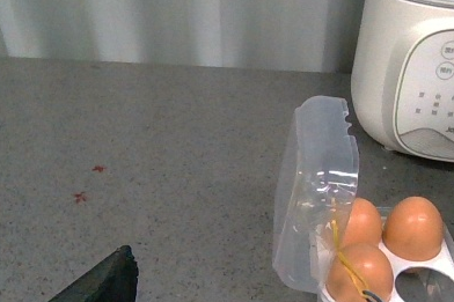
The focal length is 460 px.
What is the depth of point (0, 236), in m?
0.36
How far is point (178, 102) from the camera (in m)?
0.60
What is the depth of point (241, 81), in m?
0.67
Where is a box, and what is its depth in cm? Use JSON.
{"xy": [431, 299], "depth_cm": 29.4}
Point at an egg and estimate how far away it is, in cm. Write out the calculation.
Pixel: (414, 228)
Edge pixels: (412, 197), (412, 259)
Apparent span = 259 − 197 = 62 px
Physical span ≈ 4.4 cm
Depth = focal length × physical span ÷ apparent span = 460 × 4.4 ÷ 62 = 32.6 cm
